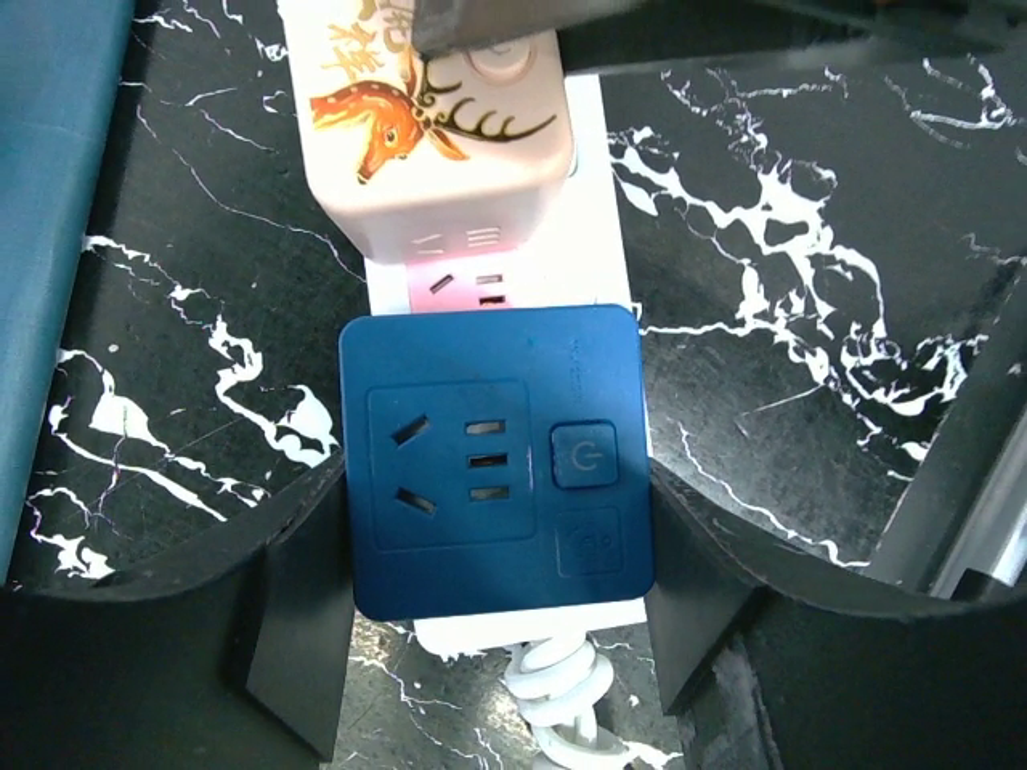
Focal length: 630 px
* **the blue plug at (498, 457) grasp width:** 6 cm
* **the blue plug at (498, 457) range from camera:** 12 cm
